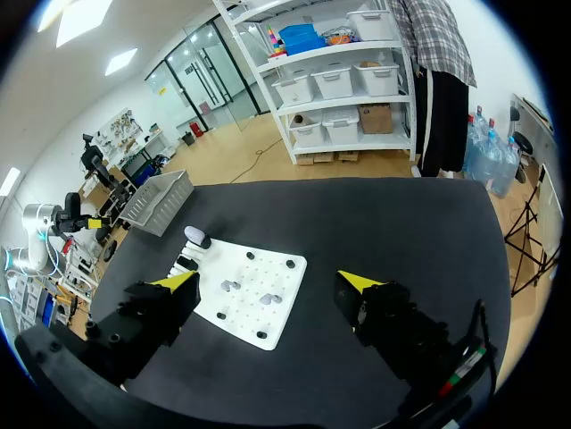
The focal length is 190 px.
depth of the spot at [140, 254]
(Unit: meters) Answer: 0.495 meters
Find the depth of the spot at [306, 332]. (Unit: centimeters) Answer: 21.7 centimeters
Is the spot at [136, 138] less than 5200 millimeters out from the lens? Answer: yes
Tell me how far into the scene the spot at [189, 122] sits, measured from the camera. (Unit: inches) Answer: 164.3 inches
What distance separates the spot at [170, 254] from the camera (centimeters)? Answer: 43.7 centimeters
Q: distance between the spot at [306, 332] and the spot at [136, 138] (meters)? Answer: 4.815 meters
